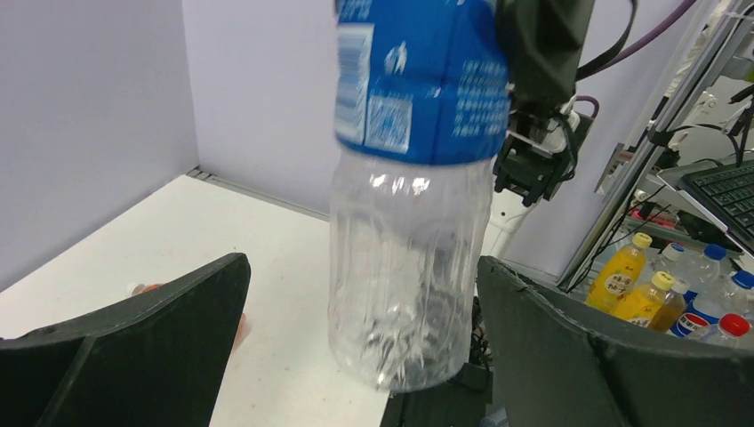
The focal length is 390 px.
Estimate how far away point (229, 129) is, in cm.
102.0
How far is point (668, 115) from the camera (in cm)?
67.7
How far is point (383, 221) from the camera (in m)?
0.122
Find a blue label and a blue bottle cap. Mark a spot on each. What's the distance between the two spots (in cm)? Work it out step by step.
Blue label: pixel (422, 101), depth ≈ 10.6 cm
Blue bottle cap: pixel (716, 253), depth ≈ 72.0 cm
Offset in the image plane ≈ 64.1 cm
Depth offset = 72.0 - 10.6 = 61.4 cm
Straight-line distance = √(offset in the image plane² + depth offset²) = √(64.1² + 61.4²) = 88.8 cm
